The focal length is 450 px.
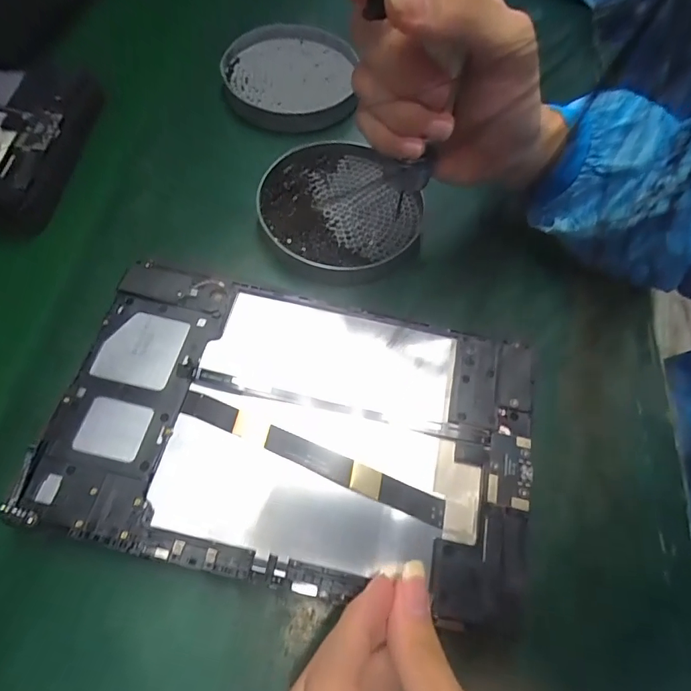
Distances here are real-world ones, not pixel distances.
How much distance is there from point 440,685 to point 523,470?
4.20 inches

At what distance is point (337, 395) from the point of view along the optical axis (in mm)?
247

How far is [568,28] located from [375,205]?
32.1 cm

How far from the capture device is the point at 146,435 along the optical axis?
0.23 m

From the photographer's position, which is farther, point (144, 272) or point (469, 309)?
point (469, 309)

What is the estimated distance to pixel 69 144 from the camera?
345mm

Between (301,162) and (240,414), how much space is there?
0.20 m

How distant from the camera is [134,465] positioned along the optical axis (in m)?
0.22

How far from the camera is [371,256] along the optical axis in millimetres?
309

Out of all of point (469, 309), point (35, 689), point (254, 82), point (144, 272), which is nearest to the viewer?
point (35, 689)

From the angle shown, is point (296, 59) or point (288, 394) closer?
point (288, 394)

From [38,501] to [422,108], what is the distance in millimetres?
254

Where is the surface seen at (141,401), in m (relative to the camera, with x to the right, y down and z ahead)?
(-0.107, 0.029, 0.238)

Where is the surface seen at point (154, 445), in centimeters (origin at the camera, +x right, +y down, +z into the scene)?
(-9.6, 5.0, 22.8)

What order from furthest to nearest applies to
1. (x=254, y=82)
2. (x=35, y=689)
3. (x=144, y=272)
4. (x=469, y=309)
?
(x=254, y=82) > (x=469, y=309) > (x=144, y=272) > (x=35, y=689)

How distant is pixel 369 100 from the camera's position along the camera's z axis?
215 millimetres

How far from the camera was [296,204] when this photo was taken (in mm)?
324

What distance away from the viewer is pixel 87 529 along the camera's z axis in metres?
0.21

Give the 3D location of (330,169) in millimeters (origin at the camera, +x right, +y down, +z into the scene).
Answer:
(-11, -133, 344)

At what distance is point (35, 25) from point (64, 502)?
42.59 inches

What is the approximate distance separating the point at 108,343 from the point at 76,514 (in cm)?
9.0

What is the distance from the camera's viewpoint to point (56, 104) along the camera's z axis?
34.9 cm

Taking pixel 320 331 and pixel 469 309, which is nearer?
pixel 320 331
